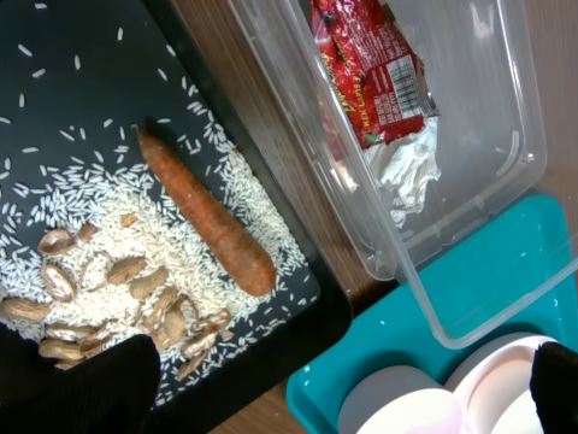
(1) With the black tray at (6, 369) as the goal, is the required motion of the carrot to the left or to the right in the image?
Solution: left
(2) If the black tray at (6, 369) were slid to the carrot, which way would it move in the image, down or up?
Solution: up
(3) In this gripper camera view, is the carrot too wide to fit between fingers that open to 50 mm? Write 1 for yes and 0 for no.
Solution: 0
